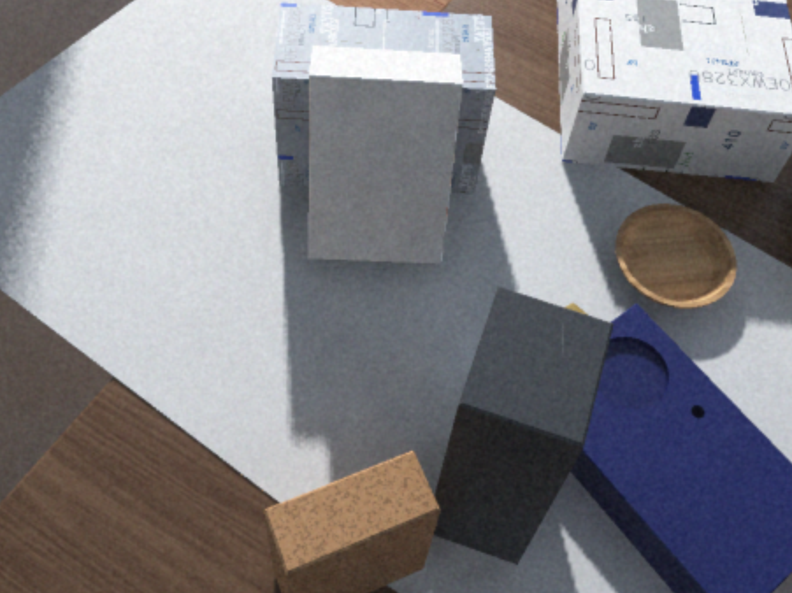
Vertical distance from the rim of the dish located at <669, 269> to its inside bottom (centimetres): 0.8
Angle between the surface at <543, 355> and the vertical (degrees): 90
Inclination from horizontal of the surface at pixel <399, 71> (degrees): 16
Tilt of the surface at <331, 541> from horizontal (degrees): 1
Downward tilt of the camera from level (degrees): 60
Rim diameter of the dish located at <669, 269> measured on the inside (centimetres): 4.7
